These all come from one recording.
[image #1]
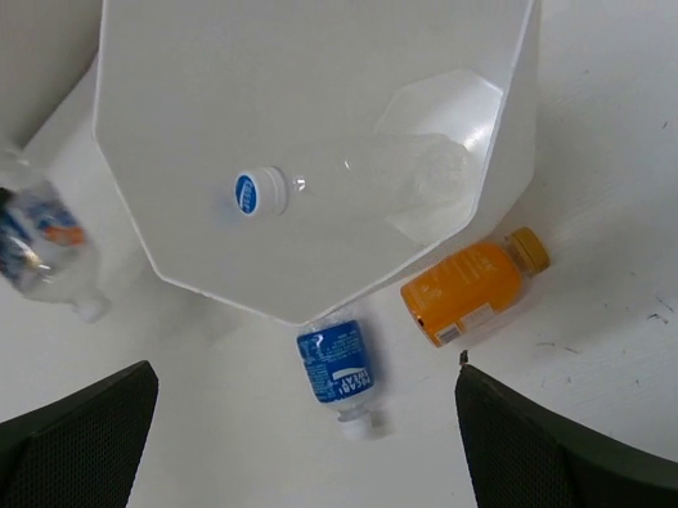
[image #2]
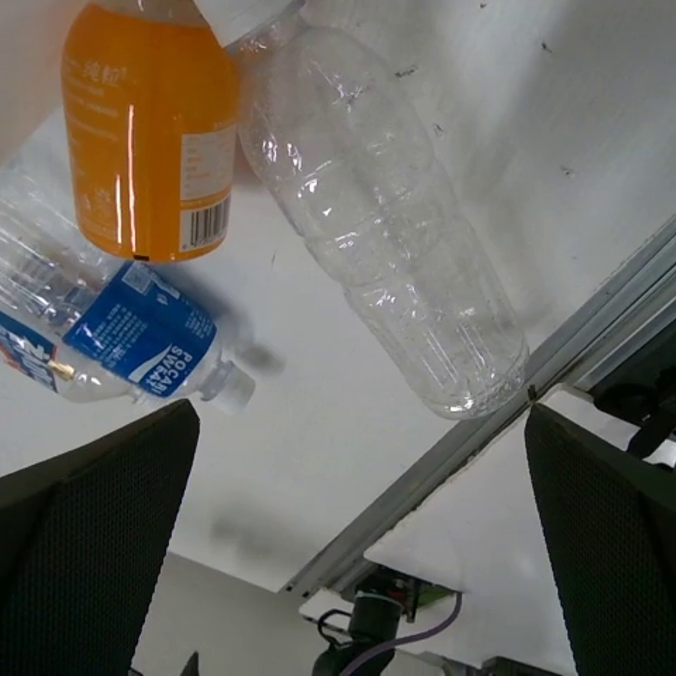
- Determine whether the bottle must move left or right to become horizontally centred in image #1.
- left
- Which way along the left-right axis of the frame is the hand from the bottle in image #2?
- right
